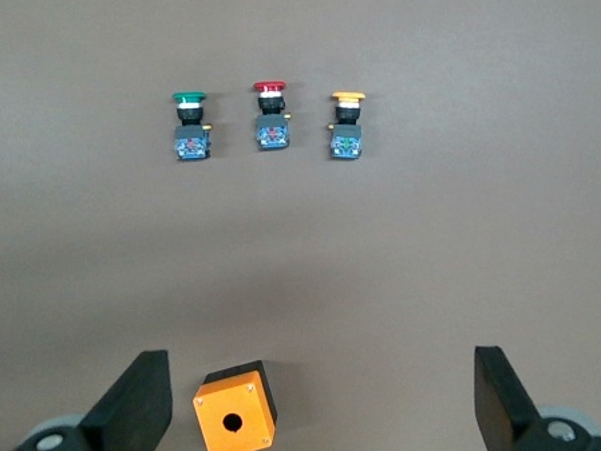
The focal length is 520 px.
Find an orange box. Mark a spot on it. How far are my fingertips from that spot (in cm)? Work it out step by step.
Where the fingertips would meet: pixel (322, 357), depth ≈ 16.4 cm
Orange box: pixel (234, 410), depth ≈ 58.2 cm
Forward = object depth - fingertip depth = 58.2 - 16.4 = 41.8 cm
Right of the fingertips ≈ -12.7 cm
Down from the fingertips ≈ 21.2 cm
Distance = √(forward² + right² + down²) = √(41.8² + (-12.7)² + 21.2²) = 48.6 cm
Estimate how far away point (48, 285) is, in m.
0.628
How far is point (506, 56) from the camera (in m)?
0.632
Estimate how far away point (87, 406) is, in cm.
63.7
